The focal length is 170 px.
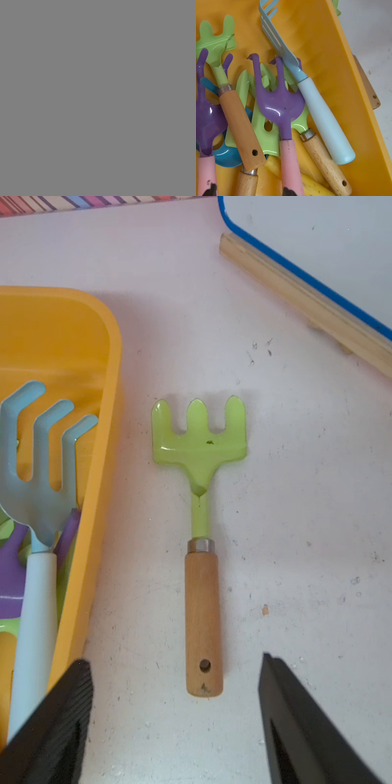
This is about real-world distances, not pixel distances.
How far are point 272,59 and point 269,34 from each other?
0.103ft

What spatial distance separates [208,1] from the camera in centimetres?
20.9

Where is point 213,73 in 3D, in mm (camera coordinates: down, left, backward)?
(-29, 97, -187)

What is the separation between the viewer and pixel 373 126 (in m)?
0.206

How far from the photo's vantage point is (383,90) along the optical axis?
325mm

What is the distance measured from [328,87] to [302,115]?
0.047 m

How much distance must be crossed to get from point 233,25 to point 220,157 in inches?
6.04

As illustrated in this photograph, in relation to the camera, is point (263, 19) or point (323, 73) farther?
point (323, 73)

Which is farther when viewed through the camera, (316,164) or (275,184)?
(316,164)

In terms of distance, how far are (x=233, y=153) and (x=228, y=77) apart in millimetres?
90

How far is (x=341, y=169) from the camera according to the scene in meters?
0.242

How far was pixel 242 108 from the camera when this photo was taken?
0.176m

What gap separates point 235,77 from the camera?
211 mm

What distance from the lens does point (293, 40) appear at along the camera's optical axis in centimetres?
25.8

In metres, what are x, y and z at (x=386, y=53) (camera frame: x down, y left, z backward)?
(-0.071, -0.150, -0.346)

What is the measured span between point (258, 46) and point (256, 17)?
4.1cm

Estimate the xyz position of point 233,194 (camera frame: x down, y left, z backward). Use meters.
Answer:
(0.107, 0.071, -0.184)

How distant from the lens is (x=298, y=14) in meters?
0.249

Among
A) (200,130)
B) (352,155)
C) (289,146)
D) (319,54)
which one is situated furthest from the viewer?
(319,54)

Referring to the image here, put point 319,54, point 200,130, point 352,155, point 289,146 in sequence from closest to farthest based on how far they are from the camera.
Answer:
1. point 200,130
2. point 289,146
3. point 352,155
4. point 319,54

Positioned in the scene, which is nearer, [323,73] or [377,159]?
[377,159]

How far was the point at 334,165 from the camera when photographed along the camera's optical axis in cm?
22.9

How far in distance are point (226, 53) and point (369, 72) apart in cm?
23.4
